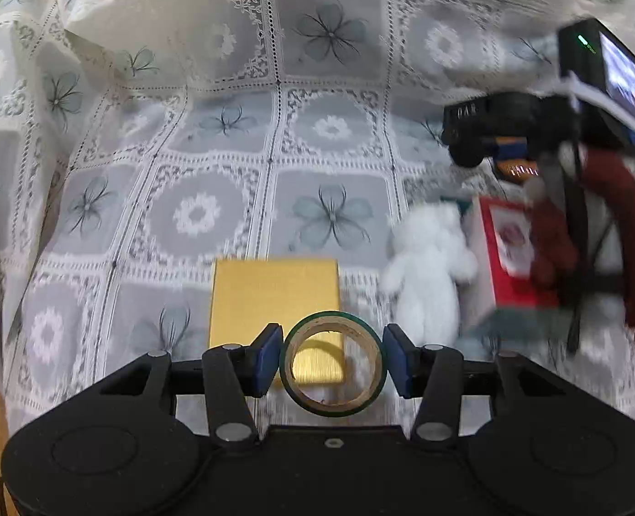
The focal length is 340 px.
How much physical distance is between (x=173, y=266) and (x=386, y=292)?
174 mm

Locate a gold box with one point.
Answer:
(275,314)

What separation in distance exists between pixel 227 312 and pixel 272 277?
39mm

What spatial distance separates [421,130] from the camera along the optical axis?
15.08 inches

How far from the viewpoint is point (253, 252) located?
279 millimetres

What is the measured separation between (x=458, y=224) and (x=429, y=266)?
0.134 feet

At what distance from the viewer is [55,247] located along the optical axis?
25.8cm

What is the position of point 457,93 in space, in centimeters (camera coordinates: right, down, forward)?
(15.9, -18.9, 33.5)

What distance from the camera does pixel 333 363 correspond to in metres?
0.20

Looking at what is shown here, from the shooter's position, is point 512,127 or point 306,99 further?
point 306,99

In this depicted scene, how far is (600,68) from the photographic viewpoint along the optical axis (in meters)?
0.13

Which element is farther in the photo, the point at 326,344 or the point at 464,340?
the point at 464,340

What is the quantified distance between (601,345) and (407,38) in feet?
1.18

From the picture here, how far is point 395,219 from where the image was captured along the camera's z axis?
30.7 cm

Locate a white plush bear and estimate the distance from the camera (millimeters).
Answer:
[428, 269], 239 millimeters

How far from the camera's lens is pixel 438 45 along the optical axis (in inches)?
11.57

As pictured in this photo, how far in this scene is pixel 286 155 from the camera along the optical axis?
1.125 feet

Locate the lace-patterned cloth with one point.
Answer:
(195, 160)

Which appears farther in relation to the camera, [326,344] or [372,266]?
[372,266]

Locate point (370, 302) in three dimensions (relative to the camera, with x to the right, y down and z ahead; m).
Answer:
(0.041, 0.034, 0.259)
